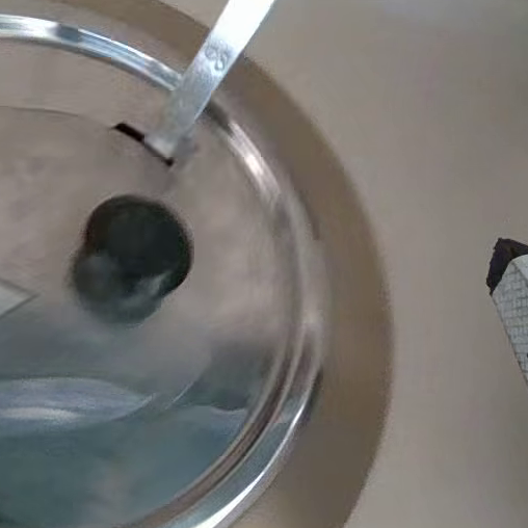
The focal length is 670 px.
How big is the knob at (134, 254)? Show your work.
Real size ≈ 5.5 cm
Opposite edges: (109, 323), (155, 201)
Size in the image = √((155 − 109)² + (323 − 201)²) = 130 px
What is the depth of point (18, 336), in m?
0.26
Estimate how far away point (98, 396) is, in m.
0.26
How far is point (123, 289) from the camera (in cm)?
25.4
